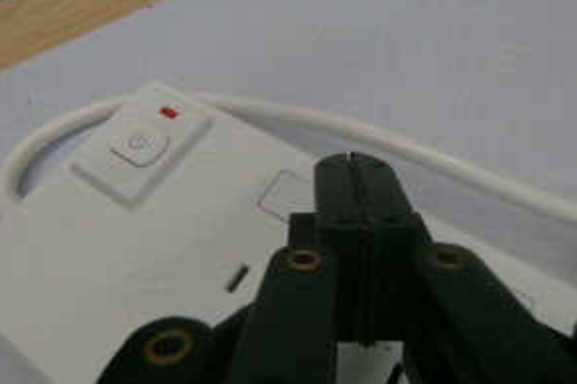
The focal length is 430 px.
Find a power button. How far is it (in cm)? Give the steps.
Position in the image: (138, 142)
Endpoints: (127, 161), (151, 123)
Apparent span = √((151 - 127)² + (161 - 123)²) = 45 px
Real span ≈ 1.4 cm
Depth = focal length × real span / apparent span = 430 × 1.4 / 45 = 13.4 cm
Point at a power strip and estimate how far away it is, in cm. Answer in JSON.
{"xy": [138, 241], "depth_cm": 11.6}
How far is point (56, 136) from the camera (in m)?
0.163
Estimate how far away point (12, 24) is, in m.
0.244
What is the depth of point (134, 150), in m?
0.129
